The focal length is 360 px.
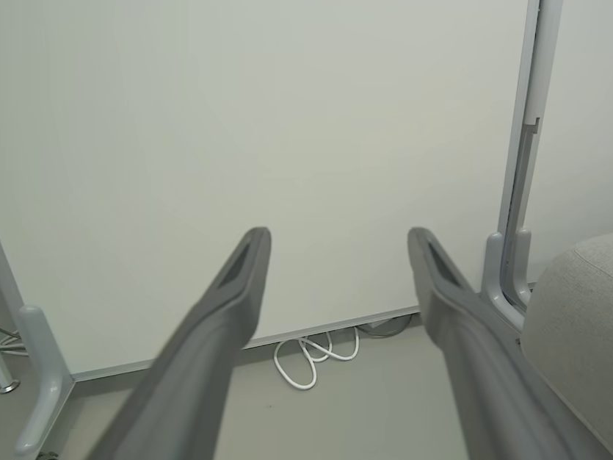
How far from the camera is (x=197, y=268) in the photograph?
70.9 cm

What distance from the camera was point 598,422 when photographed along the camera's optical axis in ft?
1.47

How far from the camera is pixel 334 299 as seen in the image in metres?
0.79

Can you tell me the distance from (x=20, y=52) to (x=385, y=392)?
83.8 centimetres

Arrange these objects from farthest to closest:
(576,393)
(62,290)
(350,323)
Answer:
1. (350,323)
2. (62,290)
3. (576,393)

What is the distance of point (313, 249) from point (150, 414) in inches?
26.44

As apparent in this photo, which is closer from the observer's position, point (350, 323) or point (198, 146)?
point (198, 146)

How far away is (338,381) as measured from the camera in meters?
0.76

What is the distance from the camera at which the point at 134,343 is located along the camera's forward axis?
752 millimetres

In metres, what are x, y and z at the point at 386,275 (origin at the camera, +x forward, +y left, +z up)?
(0.785, -0.180, -0.101)

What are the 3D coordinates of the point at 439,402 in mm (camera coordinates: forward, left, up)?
(682, -260, -337)

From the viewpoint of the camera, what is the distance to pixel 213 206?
0.66 m

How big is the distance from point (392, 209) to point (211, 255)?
0.37 m

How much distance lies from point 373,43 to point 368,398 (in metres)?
0.67

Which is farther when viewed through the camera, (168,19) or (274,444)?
(274,444)

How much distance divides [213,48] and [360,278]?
519 mm

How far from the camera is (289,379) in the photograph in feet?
2.56

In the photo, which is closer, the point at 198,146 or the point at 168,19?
the point at 168,19

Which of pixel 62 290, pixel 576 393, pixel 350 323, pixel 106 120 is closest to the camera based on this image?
pixel 576 393

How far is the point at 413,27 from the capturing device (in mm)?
588

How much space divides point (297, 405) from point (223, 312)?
0.72m

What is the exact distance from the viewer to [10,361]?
931 millimetres

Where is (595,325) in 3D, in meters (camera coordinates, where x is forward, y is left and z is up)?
(0.446, -0.397, -0.134)
